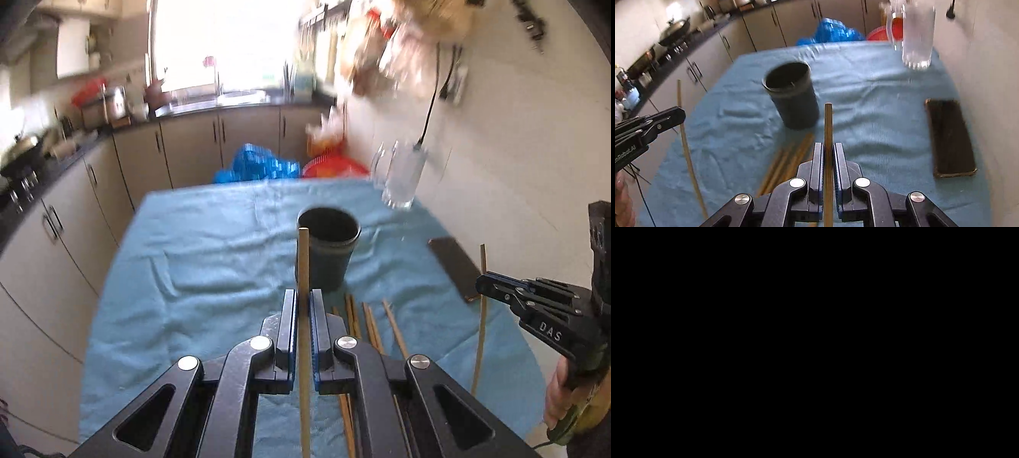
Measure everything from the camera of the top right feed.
Would you mind estimating how wide the cup seen at (792, 99) is, in cm? Tell me briefly.

The real-world width of the cup seen at (792, 99) is close to 7.3cm.

How much distance separates the camera from the cup seen at (792, 99), in cm? Tell me briefly.

Along the camera's viewing axis, the cup seen at (792, 99) is 27.2cm out.

What would a ruler say the cup seen at (792, 99) is, lengthwise, in cm? Tell me briefly.

The length of the cup seen at (792, 99) is about 12.5cm.

